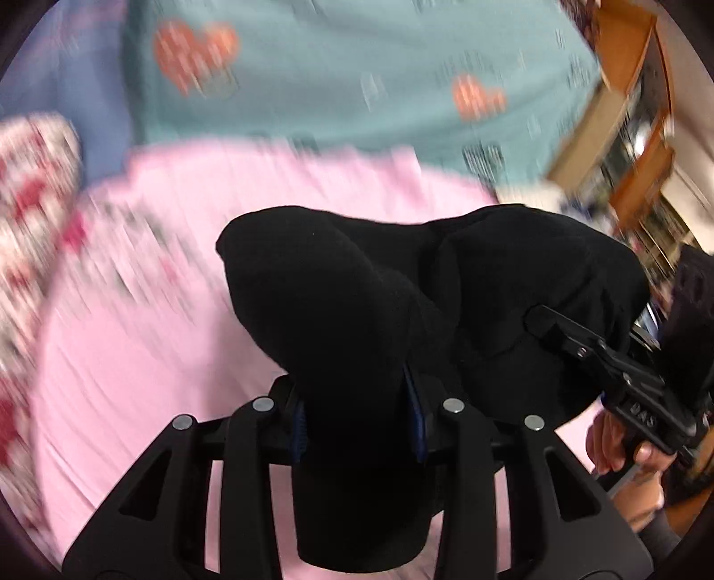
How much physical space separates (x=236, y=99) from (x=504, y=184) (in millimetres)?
748

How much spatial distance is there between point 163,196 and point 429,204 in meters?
0.459

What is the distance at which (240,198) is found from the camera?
1.228ft

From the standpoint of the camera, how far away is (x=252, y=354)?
27.2 cm

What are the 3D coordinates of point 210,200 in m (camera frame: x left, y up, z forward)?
(0.216, 0.124, 0.353)

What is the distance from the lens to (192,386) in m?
0.228

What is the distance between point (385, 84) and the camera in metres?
0.420

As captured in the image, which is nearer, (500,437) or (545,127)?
(500,437)

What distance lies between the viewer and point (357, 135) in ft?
1.600

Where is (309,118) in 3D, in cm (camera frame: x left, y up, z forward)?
(8.8, 31.1, 44.2)

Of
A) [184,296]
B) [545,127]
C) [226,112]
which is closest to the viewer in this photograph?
[184,296]

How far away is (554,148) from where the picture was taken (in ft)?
2.178

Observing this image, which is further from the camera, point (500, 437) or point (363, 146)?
point (363, 146)

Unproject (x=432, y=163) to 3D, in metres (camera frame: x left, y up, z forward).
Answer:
(-0.179, 0.289, 0.591)

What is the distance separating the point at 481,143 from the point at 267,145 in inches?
20.30

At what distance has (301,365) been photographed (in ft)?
0.300

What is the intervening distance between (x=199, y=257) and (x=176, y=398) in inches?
6.88

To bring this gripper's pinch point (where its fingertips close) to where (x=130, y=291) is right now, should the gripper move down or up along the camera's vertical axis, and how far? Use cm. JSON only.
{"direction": "up", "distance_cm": 2.7}

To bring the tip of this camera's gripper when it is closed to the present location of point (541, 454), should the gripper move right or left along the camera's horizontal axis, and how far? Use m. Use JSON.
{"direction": "right", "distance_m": 0.048}

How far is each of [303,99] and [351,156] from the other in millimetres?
150

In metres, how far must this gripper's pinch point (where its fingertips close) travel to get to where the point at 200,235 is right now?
0.298

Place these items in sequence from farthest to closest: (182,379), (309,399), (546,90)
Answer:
1. (546,90)
2. (182,379)
3. (309,399)

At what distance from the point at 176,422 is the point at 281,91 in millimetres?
500

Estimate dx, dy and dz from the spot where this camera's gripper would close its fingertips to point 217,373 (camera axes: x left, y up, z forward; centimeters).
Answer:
(14.2, -5.6, 11.5)

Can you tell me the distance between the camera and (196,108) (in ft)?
1.168

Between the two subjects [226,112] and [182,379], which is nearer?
[182,379]

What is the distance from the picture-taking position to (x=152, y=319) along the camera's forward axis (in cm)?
24.6
